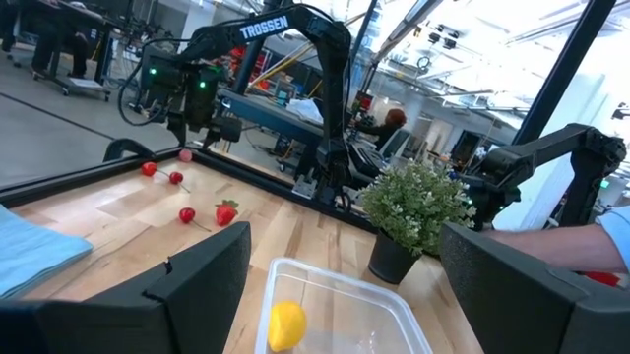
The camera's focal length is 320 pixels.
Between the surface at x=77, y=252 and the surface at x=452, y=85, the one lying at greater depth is the surface at x=452, y=85.
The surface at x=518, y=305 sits 0.07 m from the camera.
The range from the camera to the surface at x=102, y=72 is 3.62 m.
